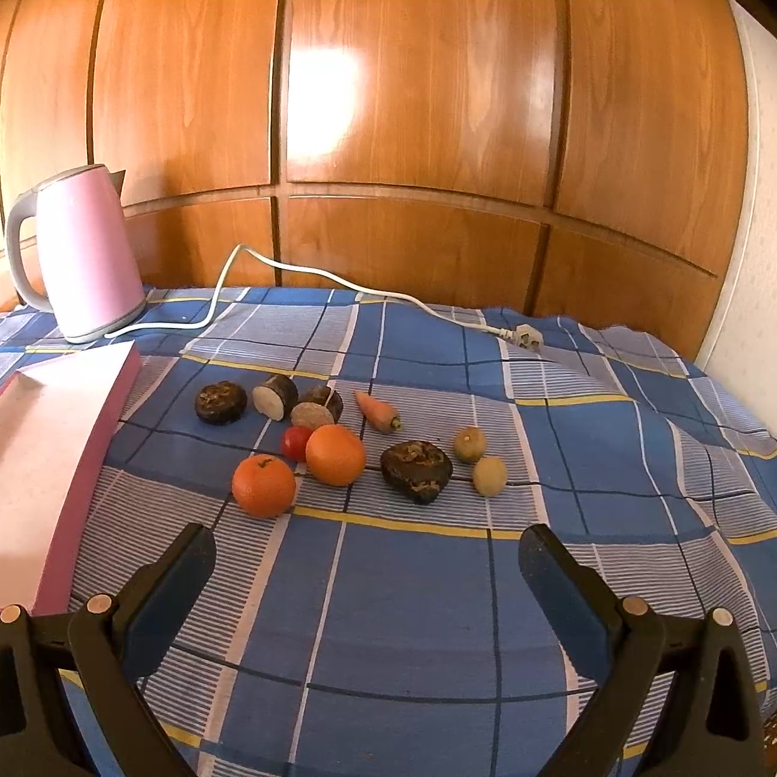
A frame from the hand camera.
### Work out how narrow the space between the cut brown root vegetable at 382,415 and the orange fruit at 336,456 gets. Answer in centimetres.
4.4

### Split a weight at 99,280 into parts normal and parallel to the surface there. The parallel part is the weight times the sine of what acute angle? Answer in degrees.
83

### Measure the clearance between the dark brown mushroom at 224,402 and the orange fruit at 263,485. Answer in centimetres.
7.7

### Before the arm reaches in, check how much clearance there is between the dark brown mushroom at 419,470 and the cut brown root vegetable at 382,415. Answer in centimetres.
3.6

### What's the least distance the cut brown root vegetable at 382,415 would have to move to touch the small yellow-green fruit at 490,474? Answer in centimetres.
6.7

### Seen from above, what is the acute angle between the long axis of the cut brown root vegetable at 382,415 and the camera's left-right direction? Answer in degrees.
56

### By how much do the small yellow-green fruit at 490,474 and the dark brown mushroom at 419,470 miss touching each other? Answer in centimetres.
1.7

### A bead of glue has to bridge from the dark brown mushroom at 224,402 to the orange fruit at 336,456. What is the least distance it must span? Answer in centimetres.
8.0

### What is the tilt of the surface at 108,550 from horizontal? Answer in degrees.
0

